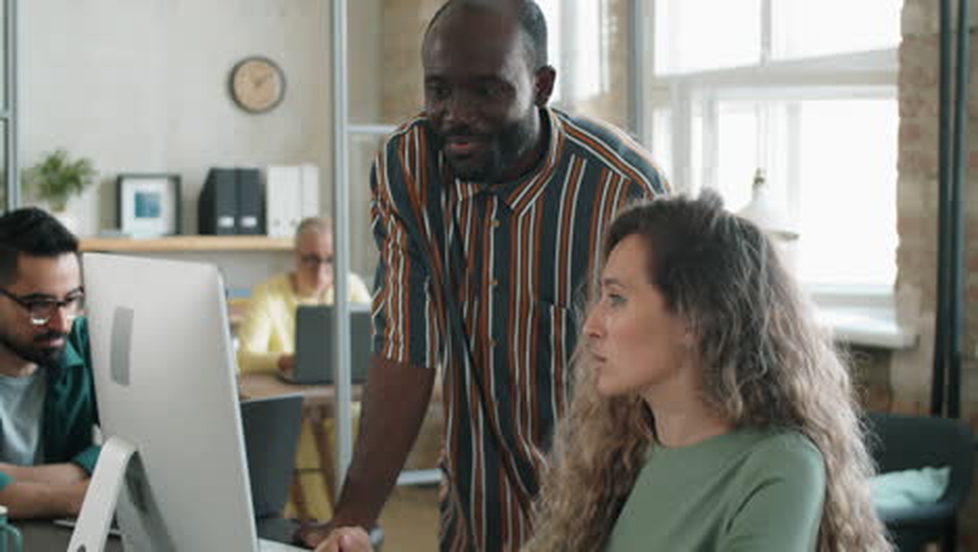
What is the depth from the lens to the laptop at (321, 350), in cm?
374.8
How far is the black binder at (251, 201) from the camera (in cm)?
650.0
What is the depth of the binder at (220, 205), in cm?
644.9
